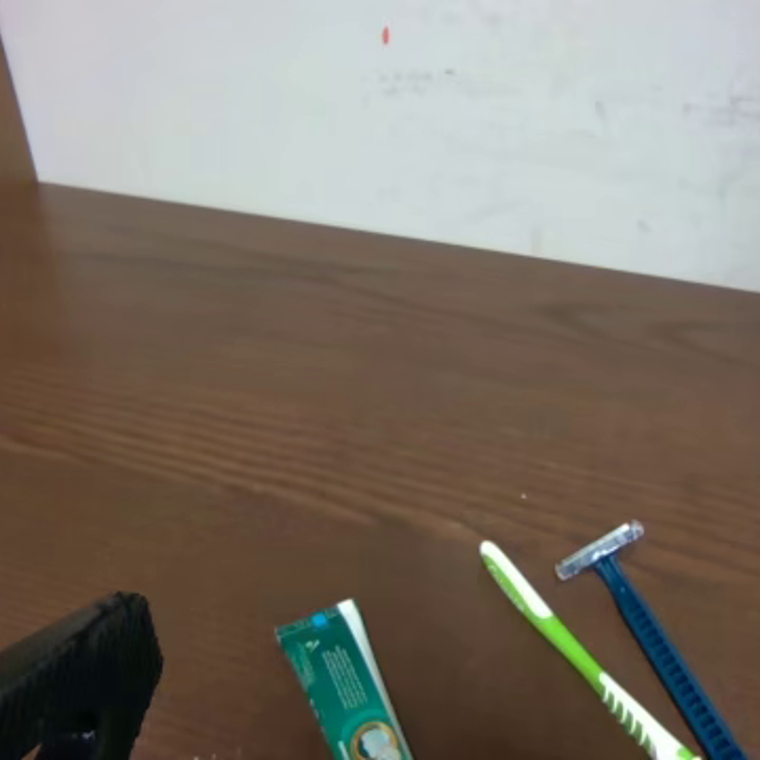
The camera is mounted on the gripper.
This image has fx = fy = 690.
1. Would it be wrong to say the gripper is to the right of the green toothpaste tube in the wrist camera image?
No
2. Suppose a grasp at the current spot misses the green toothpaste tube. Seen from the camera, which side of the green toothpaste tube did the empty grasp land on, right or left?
Right
